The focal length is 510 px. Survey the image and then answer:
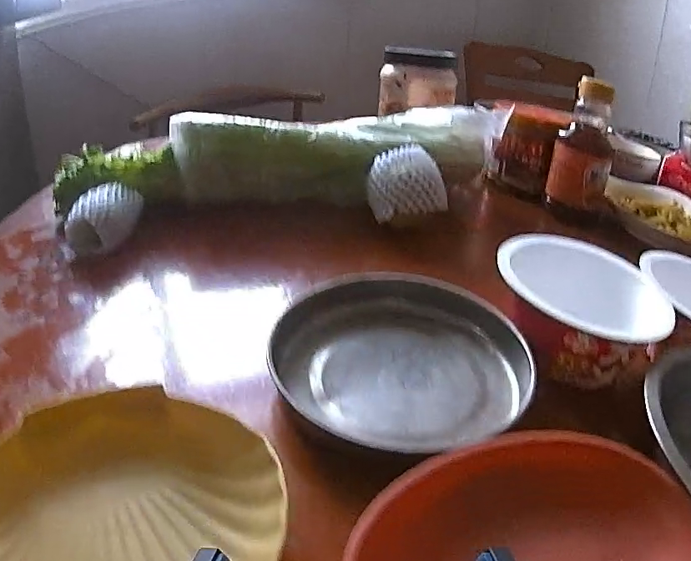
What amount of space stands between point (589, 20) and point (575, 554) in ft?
5.172

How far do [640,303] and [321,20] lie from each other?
130.4 cm

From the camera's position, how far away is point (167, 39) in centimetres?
121.8

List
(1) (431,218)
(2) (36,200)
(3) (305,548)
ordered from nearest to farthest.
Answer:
(3) (305,548) → (1) (431,218) → (2) (36,200)

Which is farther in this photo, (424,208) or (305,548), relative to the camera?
(424,208)

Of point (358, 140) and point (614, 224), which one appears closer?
point (358, 140)

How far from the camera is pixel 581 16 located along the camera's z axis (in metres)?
1.312

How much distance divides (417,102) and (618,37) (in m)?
1.016

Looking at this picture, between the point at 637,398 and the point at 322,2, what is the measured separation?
135.9 cm

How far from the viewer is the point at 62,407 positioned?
20.2 centimetres

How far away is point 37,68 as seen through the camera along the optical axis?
1.109 metres

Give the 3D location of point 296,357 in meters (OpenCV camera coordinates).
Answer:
(-0.026, 0.041, 0.274)

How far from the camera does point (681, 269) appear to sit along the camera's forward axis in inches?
12.74

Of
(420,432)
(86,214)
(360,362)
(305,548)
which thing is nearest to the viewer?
(305,548)

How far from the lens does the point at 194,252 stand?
0.394 m

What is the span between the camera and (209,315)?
31.9 centimetres

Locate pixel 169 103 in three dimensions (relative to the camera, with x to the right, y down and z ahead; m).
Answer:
(-0.439, -0.477, 1.219)

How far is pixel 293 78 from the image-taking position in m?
1.377

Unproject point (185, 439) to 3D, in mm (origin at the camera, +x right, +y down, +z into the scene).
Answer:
(-71, 67, 210)

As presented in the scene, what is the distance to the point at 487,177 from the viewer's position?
1.845 ft

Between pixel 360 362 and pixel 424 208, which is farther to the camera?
pixel 424 208

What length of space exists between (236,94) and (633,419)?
1264mm

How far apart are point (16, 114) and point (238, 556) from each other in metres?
1.314
